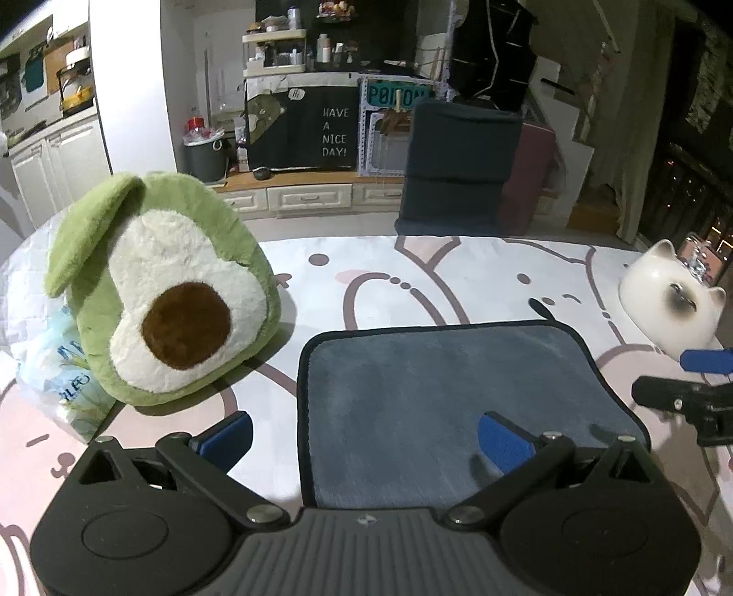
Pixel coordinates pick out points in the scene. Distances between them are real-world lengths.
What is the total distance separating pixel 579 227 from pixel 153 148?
296.0 centimetres

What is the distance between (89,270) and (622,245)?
309.4 cm

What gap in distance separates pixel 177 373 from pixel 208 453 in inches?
6.32

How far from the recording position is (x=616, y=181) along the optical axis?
2135 millimetres

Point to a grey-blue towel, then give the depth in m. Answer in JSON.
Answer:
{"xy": [440, 394], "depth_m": 0.275}

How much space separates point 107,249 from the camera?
0.188 m

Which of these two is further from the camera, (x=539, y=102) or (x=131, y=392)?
(x=539, y=102)

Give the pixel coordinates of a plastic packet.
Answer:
(60, 381)

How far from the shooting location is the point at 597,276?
1.442ft

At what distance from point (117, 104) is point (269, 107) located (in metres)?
0.880

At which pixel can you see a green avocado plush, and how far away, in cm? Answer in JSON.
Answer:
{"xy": [165, 294], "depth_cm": 21.6}

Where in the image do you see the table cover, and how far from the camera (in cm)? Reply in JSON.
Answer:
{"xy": [412, 271], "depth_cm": 40.1}

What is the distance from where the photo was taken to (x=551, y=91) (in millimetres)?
1406

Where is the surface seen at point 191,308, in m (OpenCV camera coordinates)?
(-0.127, -0.019, 0.228)

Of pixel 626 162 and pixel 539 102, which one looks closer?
pixel 539 102

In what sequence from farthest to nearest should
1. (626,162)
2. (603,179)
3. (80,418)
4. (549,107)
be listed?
(603,179) > (626,162) > (549,107) > (80,418)

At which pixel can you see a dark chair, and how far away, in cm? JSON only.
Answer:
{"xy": [463, 165], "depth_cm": 96.8}

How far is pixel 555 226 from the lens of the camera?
7.177 feet

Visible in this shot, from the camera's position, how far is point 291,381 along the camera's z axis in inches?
11.35

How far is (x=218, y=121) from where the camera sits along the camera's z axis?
173.8 cm

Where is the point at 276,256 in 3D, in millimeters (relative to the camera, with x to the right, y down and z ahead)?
(-108, -96, 404)

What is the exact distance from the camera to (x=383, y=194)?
74.60 inches
